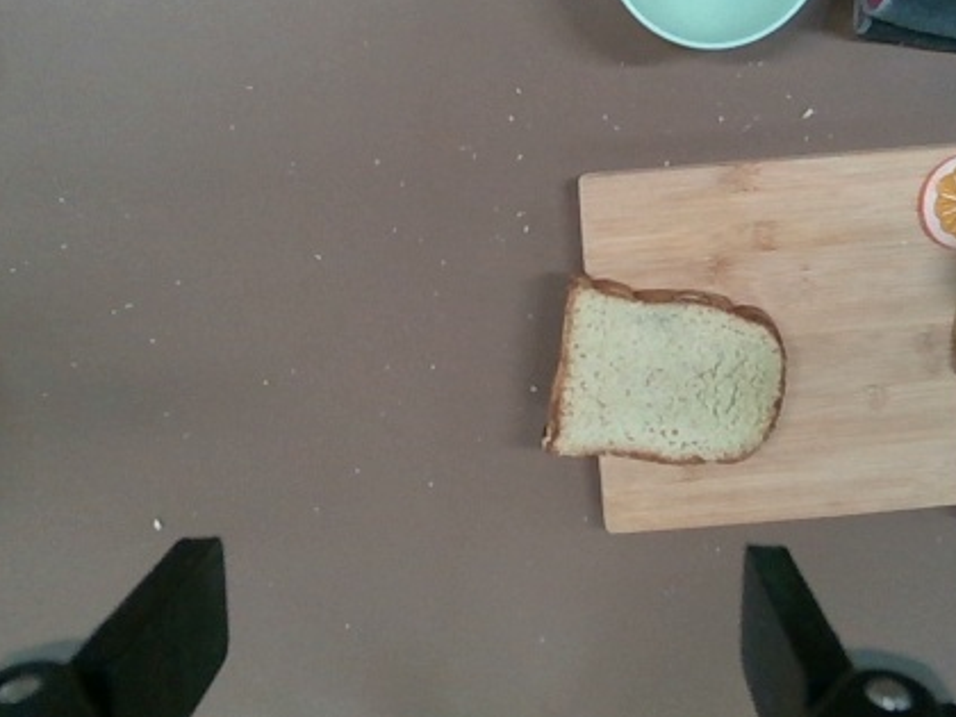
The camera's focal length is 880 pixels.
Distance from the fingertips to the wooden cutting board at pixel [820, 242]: 41.9 centimetres.
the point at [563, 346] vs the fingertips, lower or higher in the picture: Higher.
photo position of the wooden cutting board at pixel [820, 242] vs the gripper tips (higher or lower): Higher.
